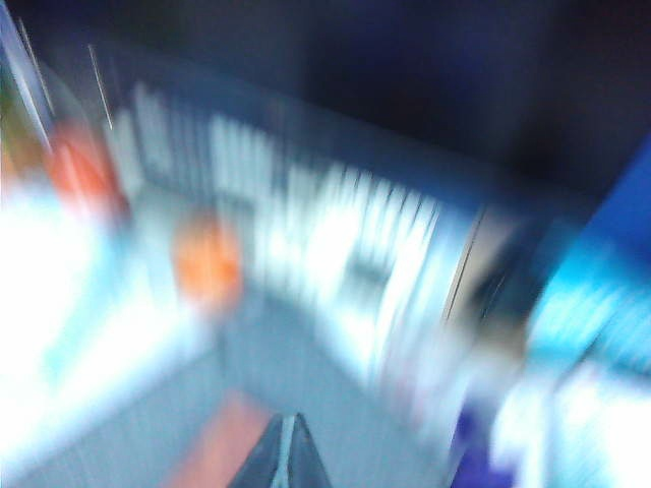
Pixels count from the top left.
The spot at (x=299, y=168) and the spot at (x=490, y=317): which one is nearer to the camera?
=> The spot at (x=490, y=317) is the nearer one.
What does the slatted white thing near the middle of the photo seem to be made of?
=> It might be plastic or metal, but the photo is too blurry to be sure.
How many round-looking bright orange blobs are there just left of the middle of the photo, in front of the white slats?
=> Just one.
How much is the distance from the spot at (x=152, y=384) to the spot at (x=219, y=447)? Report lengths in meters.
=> Estimated: 0.111 meters.
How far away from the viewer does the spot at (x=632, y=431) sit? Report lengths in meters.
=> Looks like 0.420 meters.
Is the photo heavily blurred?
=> Yes, it is.
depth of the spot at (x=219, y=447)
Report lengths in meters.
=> Depth: 0.390 meters.
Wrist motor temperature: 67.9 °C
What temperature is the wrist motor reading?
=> 67.9 °C
